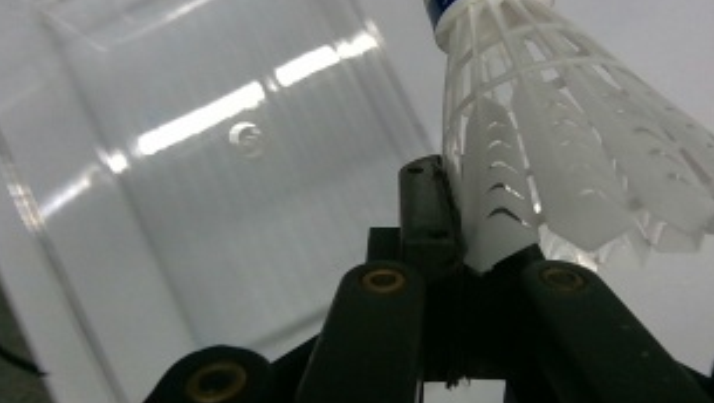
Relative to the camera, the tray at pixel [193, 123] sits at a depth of 283 millimeters.
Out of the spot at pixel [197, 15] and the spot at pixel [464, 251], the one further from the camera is the spot at pixel [197, 15].
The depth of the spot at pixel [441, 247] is 82 millimeters.
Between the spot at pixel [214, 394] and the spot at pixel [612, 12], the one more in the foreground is the spot at pixel [214, 394].
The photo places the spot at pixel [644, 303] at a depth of 270 millimeters.
